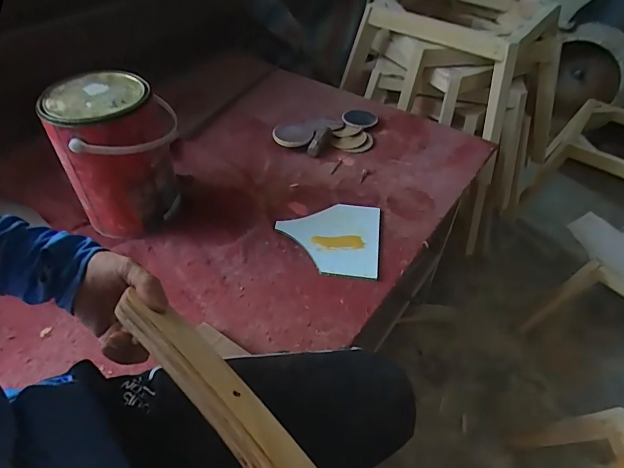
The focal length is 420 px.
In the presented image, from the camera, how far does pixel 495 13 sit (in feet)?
5.55

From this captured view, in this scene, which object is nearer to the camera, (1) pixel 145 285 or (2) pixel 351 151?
(1) pixel 145 285

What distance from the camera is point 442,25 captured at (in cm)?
114.5

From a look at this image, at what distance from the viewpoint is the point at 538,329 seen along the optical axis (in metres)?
1.53

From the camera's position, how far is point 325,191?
912 mm

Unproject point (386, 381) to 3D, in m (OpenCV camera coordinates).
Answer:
(0.093, 0.182, 0.527)

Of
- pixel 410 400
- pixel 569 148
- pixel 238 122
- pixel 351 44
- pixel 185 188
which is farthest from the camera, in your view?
pixel 569 148

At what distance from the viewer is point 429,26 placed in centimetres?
114.0

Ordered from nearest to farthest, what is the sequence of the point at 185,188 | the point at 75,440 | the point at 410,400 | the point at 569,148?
the point at 75,440
the point at 410,400
the point at 185,188
the point at 569,148

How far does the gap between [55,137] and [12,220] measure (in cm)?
27.3

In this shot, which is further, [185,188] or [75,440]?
[185,188]

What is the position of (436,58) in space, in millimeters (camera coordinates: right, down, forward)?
(353, -501, 1209)

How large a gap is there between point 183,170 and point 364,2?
0.78 m

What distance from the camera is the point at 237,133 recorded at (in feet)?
3.72

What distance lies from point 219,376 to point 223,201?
21.47 inches

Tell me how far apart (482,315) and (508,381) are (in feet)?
0.78

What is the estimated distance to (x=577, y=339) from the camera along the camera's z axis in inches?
63.15

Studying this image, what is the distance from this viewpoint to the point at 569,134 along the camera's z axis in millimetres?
2431

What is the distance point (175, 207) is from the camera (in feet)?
2.75

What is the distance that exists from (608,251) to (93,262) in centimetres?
150.0

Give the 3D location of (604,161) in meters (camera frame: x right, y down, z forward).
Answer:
(1.223, -0.304, 1.774)

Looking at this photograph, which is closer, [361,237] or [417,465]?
[361,237]

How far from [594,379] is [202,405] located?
1.68m
